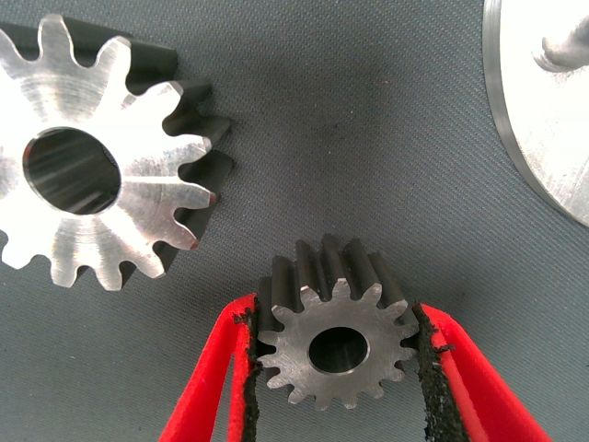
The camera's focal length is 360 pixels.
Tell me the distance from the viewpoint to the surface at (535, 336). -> Around 12.7cm
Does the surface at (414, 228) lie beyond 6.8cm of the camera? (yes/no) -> Yes
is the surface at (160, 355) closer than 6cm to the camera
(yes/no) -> No
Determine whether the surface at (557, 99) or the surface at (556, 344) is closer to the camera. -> The surface at (557, 99)
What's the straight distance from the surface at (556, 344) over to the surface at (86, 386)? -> Around 16.9cm
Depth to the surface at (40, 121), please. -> Around 6.2cm
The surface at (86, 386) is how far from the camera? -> Around 12.4cm
